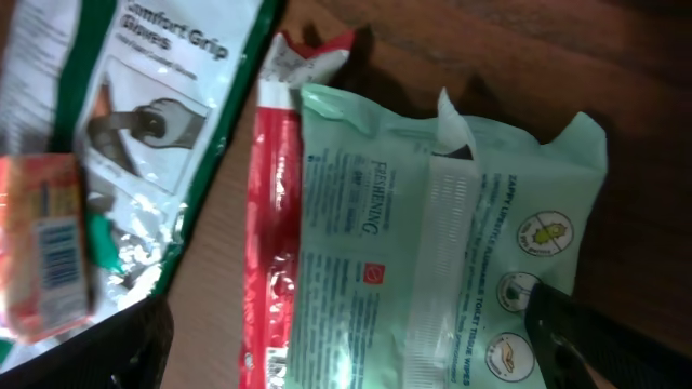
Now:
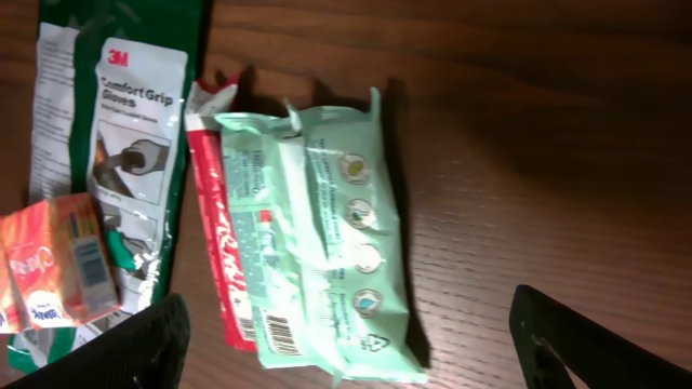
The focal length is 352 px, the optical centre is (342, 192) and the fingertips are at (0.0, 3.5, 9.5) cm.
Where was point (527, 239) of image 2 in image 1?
out of view
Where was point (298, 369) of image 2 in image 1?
out of view
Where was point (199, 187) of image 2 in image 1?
[253, 191]
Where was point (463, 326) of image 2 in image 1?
out of view
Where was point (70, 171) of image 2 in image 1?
[54, 117]
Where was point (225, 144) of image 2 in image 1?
[309, 135]
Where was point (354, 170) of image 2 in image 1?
[545, 235]
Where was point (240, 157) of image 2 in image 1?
[348, 165]
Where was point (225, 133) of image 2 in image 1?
[308, 117]
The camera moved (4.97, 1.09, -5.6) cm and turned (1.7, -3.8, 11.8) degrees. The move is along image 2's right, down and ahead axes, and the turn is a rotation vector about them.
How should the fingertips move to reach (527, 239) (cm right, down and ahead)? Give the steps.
In image 1: out of view, so can't triangulate
Depth by eye: about 13.8 cm
Right of the camera = (x - centre x) * depth / focal length = (527 - 342) * 13.8 / 352 = 7.3 cm
Down from the camera = (y - centre y) * depth / focal length = (239 - 192) * 13.8 / 352 = 1.8 cm
From the fingertips = (right, down, depth) - fingertips = (7.3, 1.8, 13.8) - (0.0, 3.5, 9.5) = (7.3, -1.7, 4.3) cm
Between the fingers? no
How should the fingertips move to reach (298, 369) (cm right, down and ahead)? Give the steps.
In image 1: out of view, so can't triangulate
Depth by eye: about 18.7 cm
Right of the camera = (x - centre x) * depth / focal length = (298 - 342) * 18.7 / 352 = -2.3 cm
Down from the camera = (y - centre y) * depth / focal length = (369 - 192) * 18.7 / 352 = 9.4 cm
From the fingertips = (right, down, depth) - fingertips = (-2.3, 9.4, 18.7) - (0.0, 3.5, 9.5) = (-2.3, 5.9, 9.2) cm
Between the fingers? no
